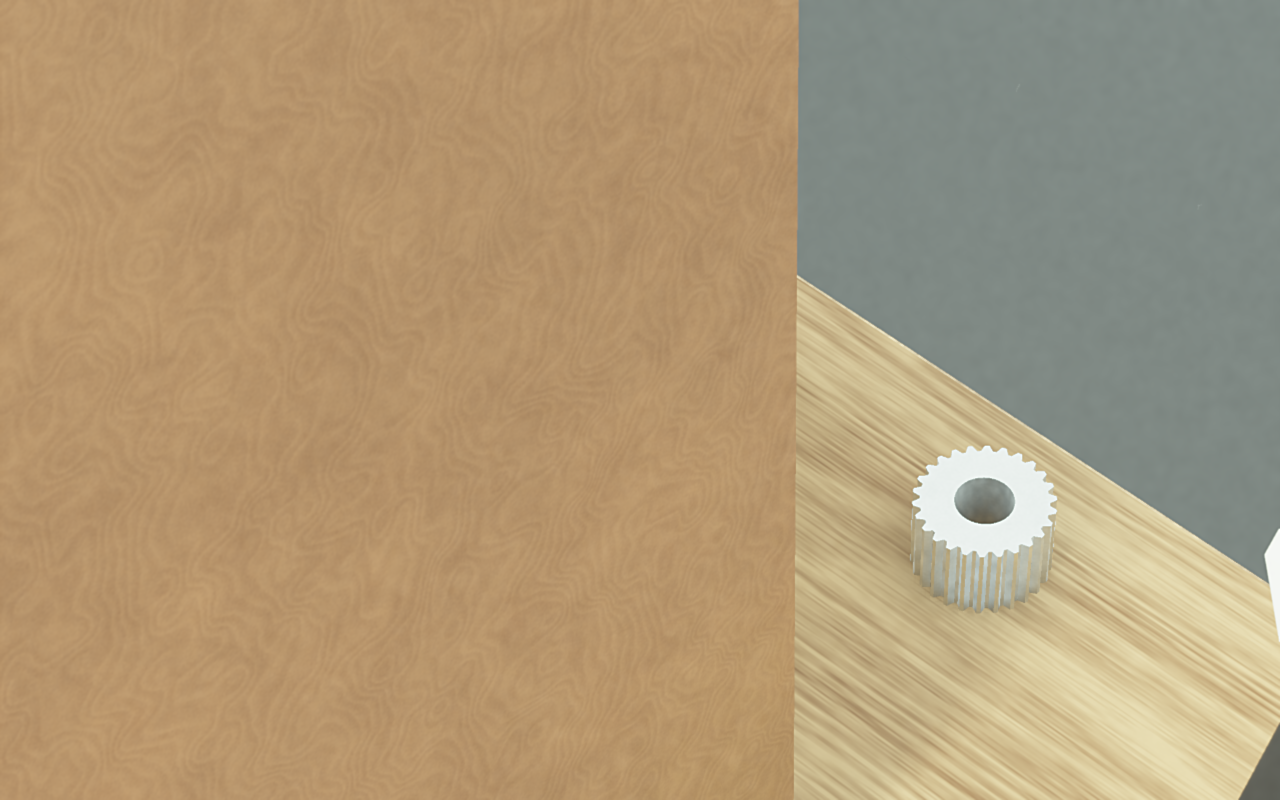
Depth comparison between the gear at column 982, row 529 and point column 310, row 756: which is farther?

The gear at column 982, row 529

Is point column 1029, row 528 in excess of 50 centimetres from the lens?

Yes

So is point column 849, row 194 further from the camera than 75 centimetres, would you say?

Yes

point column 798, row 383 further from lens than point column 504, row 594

Yes

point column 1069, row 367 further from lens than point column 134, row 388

Yes

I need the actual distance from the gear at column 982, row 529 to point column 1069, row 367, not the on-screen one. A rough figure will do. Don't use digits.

Eighty-nine centimetres

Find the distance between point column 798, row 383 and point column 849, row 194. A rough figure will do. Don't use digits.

Ninety-one centimetres

